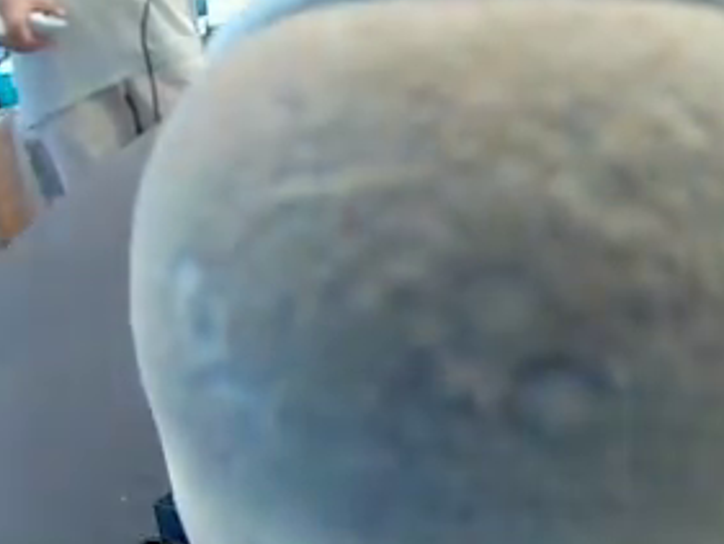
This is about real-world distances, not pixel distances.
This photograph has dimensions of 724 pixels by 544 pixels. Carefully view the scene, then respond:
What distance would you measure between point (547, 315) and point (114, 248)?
0.312 meters

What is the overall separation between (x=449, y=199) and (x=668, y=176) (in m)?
0.015

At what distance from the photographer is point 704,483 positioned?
3.3 cm

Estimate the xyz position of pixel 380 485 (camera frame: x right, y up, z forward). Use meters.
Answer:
(0.001, -0.016, 0.040)

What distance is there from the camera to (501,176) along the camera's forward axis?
35 millimetres

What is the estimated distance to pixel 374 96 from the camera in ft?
0.125

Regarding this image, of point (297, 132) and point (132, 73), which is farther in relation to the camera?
point (132, 73)

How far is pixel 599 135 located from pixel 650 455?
0.023 meters

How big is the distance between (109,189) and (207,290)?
15.67 inches

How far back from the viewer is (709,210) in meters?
0.031

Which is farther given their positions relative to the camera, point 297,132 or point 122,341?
point 122,341

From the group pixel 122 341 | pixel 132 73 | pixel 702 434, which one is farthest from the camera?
pixel 132 73

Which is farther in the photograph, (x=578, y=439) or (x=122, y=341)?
(x=122, y=341)

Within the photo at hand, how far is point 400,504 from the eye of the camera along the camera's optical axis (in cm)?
4.0

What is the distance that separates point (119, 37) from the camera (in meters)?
0.832

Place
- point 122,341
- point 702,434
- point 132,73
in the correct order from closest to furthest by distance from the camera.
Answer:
point 702,434 < point 122,341 < point 132,73

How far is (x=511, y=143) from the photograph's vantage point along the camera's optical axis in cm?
3.5

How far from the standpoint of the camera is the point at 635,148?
0.106ft

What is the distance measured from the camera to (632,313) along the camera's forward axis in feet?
0.107

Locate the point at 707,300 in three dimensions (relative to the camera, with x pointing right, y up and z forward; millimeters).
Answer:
(23, -2, 31)

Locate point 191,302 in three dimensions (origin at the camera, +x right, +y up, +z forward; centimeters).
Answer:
(-1.5, -0.3, 4.6)
